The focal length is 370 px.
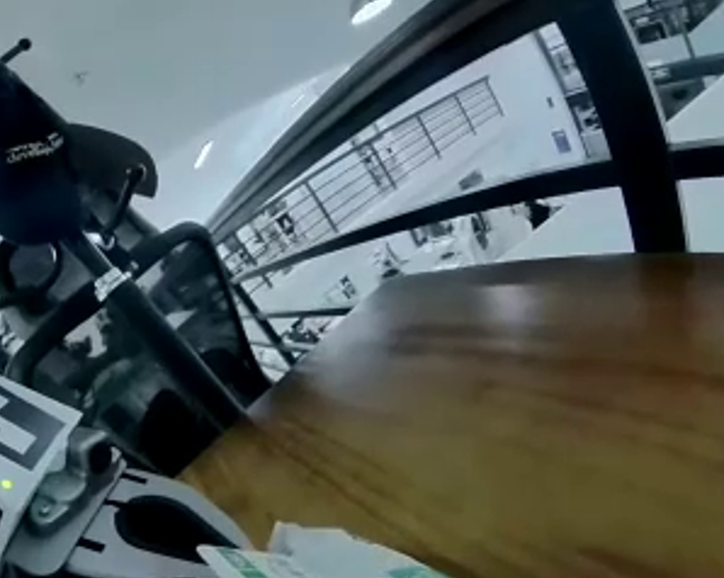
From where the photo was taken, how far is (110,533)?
0.128 m

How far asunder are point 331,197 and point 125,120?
287.9 cm

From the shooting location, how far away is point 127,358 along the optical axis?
0.571 meters

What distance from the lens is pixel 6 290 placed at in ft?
1.449

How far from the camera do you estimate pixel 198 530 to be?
0.163 m

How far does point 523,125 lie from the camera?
258.42 inches

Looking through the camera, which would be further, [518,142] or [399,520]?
[518,142]

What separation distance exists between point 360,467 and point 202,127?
4693 millimetres

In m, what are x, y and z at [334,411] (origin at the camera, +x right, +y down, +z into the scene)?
(-0.025, 0.118, 0.346)

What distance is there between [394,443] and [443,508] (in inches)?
3.02

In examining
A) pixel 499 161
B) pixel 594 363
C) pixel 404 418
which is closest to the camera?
pixel 594 363

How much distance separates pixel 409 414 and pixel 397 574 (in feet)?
0.530

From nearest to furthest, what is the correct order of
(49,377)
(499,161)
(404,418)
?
(404,418) < (49,377) < (499,161)

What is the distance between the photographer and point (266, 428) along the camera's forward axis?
383 mm

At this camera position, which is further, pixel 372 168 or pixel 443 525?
pixel 372 168

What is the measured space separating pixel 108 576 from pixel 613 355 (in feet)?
1.083

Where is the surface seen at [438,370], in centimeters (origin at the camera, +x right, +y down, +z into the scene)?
(6.9, 6.9, 32.5)

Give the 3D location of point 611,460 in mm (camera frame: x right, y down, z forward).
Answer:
(140, 82, 175)

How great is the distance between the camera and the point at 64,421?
6.03 inches

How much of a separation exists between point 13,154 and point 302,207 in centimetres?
521.5

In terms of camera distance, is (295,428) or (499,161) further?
(499,161)

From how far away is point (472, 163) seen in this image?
622.4 centimetres

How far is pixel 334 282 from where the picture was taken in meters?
5.287
